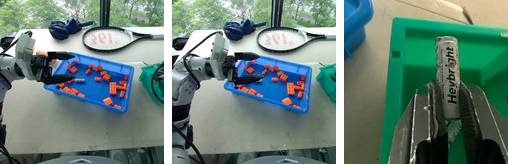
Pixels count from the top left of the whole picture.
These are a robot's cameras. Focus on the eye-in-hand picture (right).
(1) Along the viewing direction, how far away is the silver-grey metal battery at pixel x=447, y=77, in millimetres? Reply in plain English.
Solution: Relative to the camera, the silver-grey metal battery at pixel x=447, y=77 sits at a depth of 92 mm.
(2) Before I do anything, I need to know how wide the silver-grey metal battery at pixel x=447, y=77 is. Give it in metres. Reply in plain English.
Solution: The breadth of the silver-grey metal battery at pixel x=447, y=77 is about 0.013 m.
